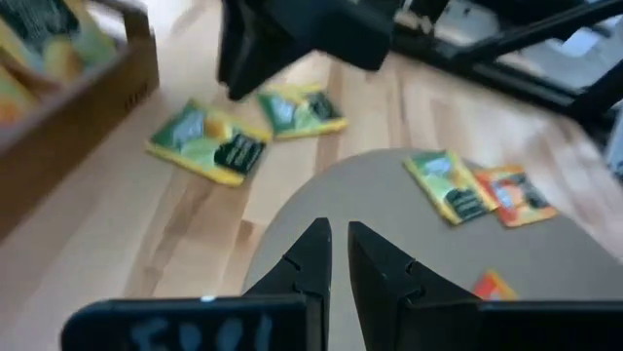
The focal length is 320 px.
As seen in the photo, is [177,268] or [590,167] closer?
[177,268]

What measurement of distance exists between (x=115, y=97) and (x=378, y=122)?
0.776ft

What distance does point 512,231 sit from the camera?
28.8cm

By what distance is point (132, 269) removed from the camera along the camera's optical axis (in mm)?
177

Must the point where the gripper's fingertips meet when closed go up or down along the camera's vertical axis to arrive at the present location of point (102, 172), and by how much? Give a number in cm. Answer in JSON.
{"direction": "up", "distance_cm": 2.3}

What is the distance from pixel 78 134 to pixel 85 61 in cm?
5.0

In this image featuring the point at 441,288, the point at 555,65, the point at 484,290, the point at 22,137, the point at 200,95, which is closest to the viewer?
the point at 441,288

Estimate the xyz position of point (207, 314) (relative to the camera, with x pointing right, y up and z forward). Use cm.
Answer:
(-1.2, -1.5, 3.6)

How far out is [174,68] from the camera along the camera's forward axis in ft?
0.959

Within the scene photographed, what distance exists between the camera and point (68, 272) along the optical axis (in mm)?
167

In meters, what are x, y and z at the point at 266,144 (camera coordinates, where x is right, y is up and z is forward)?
(-0.040, 0.028, 0.264)

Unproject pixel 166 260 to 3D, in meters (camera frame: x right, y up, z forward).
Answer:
(-0.087, -0.049, 0.186)

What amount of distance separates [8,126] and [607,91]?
659 mm

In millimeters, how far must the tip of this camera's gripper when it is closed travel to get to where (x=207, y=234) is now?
123

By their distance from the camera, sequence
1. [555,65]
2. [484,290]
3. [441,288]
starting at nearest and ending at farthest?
1. [441,288]
2. [484,290]
3. [555,65]

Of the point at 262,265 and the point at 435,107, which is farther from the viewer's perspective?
the point at 435,107

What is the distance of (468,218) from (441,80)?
0.778ft

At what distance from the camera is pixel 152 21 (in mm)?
327

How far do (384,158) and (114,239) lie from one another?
223 mm

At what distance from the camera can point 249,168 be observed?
9.60 inches

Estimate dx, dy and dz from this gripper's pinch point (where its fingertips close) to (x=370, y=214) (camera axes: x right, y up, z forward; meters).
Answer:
(0.035, -0.010, 0.142)

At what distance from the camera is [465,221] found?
0.278m

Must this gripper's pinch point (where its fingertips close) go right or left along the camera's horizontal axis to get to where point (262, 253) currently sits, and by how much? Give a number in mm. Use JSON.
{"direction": "left", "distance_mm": 44}

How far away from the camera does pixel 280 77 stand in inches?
13.13

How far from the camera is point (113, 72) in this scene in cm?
21.0

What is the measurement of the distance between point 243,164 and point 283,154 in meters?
0.037

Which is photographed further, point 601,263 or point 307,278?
point 601,263
